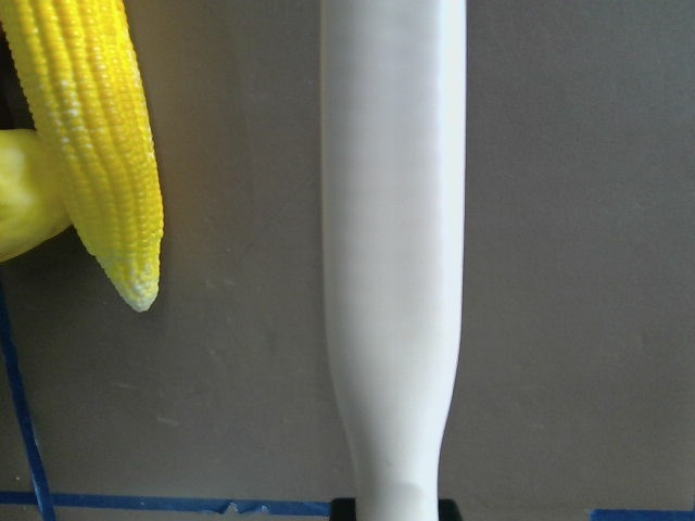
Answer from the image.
Q1. From the camera's point of view, is the spot at (393,250) or the corn at (97,141) farther away?
A1. The corn, it's more distant.

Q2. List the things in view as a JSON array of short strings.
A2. ["ear of corn", "rounded yellow object", "long smooth white object", "blue tape", "flat surface"]

Q3. which is nearer, the surface at (202,16) or the surface at (358,358)
A3. Pretty sure it's the surface at (358,358).

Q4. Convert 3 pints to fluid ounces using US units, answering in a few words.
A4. 48 US fluid ounces

Q5. Does the surface at (276,502) appear closer to the camera than the surface at (672,290) in this picture? Answer yes or no.
A5. No

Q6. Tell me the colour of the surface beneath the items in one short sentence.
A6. The surface is grey.

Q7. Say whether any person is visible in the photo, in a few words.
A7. No person visible

Q8. Distance of the corn at (97,141) relative to the spot at (393,250)?
A8. Close to 175mm.

